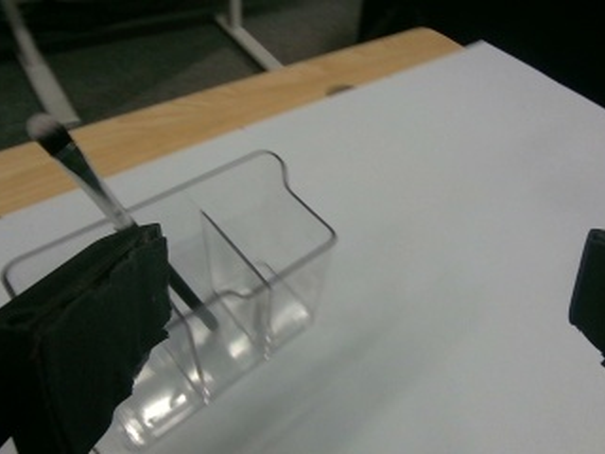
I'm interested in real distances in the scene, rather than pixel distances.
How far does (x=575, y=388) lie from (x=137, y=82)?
5.108 ft

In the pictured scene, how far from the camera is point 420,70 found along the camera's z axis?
1.615 ft

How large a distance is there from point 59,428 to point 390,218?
0.975ft

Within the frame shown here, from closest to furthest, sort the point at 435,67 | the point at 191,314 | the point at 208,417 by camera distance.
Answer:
the point at 191,314 < the point at 208,417 < the point at 435,67

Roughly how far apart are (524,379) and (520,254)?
4.22 inches

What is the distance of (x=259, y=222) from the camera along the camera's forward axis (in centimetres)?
24.6

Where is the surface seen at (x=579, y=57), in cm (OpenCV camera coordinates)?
(71.6, -43.8, 100.6)

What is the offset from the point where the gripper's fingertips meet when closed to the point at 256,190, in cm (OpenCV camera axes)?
(-4.3, -2.8, 11.7)

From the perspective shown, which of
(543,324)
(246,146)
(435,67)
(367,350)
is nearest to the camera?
(367,350)

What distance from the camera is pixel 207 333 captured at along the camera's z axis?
175 millimetres

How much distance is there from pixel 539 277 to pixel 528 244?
0.103 feet

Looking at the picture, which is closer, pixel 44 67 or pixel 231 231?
pixel 231 231

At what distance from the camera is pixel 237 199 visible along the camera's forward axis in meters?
0.224

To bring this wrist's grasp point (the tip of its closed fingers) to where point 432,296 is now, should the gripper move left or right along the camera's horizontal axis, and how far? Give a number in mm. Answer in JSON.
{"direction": "right", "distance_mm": 76}

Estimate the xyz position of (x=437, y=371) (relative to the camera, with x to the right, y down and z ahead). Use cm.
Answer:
(8.6, 9.2, 25.4)

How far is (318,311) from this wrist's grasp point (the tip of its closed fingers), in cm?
16.9

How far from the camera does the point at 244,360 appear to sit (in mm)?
230

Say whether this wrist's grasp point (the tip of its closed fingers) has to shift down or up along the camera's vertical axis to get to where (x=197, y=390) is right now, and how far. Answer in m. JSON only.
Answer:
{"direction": "down", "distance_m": 0.077}

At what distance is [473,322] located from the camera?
0.279m

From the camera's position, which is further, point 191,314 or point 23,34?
point 23,34

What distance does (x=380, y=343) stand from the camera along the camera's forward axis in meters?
0.264

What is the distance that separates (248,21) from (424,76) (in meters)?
1.576

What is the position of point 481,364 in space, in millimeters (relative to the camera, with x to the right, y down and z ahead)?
(117, 90, 260)

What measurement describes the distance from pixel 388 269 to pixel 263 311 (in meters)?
0.131

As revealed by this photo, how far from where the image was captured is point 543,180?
383 millimetres

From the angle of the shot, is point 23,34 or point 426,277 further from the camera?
point 23,34

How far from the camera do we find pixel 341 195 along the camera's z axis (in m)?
0.345
